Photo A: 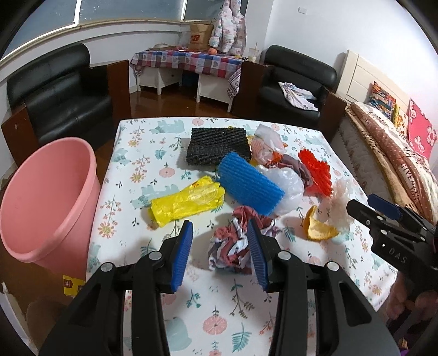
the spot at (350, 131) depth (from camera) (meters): 0.887
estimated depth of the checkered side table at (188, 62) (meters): 1.301
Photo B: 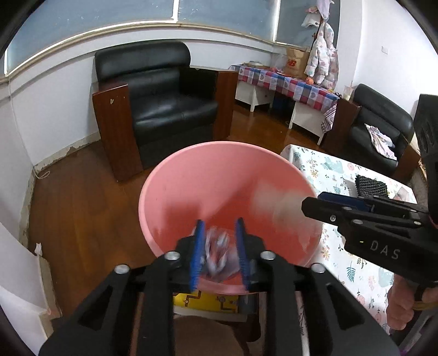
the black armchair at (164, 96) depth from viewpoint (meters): 1.055
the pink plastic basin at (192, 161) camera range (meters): 0.267
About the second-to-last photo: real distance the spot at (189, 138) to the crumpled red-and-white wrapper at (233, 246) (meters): 0.228
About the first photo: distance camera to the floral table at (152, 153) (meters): 0.265
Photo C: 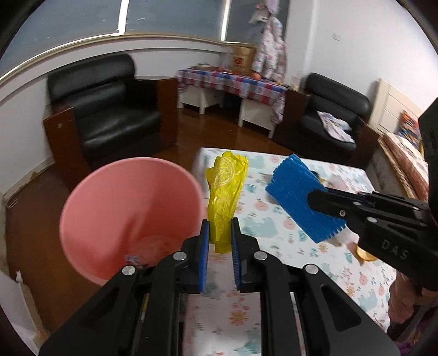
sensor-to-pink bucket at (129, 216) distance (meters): 0.327
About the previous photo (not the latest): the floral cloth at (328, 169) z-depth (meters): 0.308
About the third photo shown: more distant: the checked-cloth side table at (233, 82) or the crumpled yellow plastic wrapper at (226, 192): checked-cloth side table
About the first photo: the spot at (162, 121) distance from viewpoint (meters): 0.318
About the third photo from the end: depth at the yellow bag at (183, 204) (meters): 0.185
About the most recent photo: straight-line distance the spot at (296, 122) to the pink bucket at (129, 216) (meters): 1.420
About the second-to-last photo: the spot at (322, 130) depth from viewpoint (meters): 1.282
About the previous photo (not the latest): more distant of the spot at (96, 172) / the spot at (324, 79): spot at (324, 79)
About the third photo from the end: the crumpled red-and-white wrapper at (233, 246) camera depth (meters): 0.141
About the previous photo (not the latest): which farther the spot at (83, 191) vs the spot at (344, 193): spot at (83, 191)
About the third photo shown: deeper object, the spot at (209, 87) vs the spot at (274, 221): spot at (209, 87)
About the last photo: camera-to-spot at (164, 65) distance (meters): 1.516
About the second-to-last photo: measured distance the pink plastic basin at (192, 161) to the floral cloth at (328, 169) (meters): 0.282
